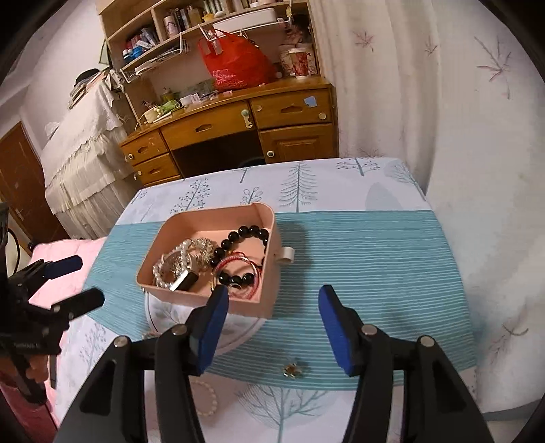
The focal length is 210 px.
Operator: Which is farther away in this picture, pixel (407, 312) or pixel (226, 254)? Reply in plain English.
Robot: As for pixel (407, 312) and pixel (226, 254), the farther away is pixel (226, 254).
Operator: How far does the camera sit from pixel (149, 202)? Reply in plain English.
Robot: Pixel (149, 202) lies at roughly 43.6 centimetres from the camera.
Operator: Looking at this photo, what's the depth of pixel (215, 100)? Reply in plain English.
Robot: From the viewpoint of this photo, pixel (215, 100) is 80.3 centimetres away.
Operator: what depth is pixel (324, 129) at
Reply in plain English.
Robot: The depth at pixel (324, 129) is 80.4 centimetres.
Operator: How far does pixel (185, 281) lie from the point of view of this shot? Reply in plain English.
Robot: In camera coordinates, pixel (185, 281) has a depth of 24.3 centimetres.
